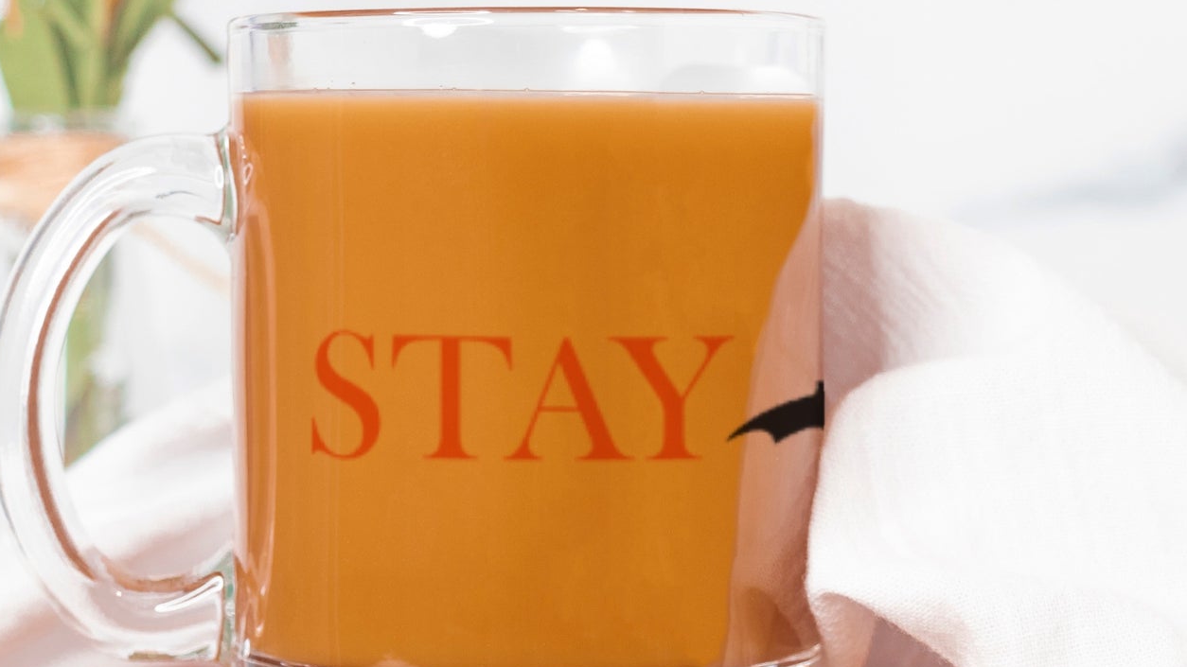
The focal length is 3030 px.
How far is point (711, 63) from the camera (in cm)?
38.4
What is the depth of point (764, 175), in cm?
38.9
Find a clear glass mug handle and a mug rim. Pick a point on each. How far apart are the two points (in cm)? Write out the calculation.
Clear glass mug handle: at (37, 410), depth ≈ 41.1 cm
Mug rim: at (514, 12), depth ≈ 37.9 cm
Difference in the image plane ≈ 8.3 cm
Depth difference = 41.1 - 37.9 = 3.2 cm
Distance = √(difference in the image plane² + depth difference²) = √(8.3² + 3.2²) = 8.9 cm
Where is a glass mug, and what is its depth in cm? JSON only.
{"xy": [481, 384], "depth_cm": 37.8}
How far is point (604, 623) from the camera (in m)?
0.380
